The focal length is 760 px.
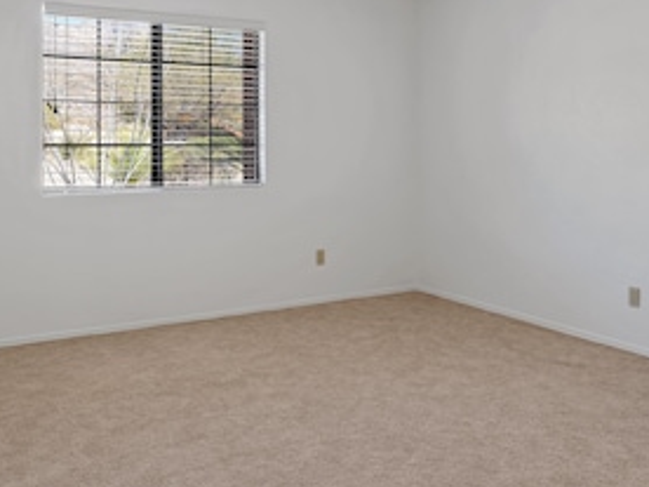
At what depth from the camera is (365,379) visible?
12.6 ft

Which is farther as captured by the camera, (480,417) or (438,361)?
(438,361)

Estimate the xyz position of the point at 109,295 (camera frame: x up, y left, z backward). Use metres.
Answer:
(-0.30, 1.32, -4.71)

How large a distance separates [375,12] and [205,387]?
317 cm

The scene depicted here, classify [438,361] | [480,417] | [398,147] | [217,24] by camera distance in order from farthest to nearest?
[398,147] → [217,24] → [438,361] → [480,417]

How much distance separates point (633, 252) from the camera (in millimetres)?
4314

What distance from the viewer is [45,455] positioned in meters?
2.93

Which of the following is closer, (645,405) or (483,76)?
(645,405)

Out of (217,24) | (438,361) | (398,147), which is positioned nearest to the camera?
(438,361)

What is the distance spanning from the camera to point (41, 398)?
3538 mm

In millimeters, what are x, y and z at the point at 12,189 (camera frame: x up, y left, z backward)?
(321, 1795, -4344)

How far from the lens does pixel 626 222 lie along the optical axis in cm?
434

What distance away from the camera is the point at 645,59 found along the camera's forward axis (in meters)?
4.13

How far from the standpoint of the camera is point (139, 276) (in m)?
4.80

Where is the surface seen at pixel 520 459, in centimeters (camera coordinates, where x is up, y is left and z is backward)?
(-78, -72, -291)

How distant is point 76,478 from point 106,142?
245 centimetres

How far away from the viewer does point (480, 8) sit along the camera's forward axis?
5113 mm

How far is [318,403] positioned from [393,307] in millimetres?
1983

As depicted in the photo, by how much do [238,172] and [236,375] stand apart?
1730 mm

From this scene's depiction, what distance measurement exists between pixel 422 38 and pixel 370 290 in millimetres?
1960

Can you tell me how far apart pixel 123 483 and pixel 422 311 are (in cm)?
290

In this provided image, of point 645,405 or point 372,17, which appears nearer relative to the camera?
point 645,405

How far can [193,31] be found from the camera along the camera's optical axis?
4.87 metres
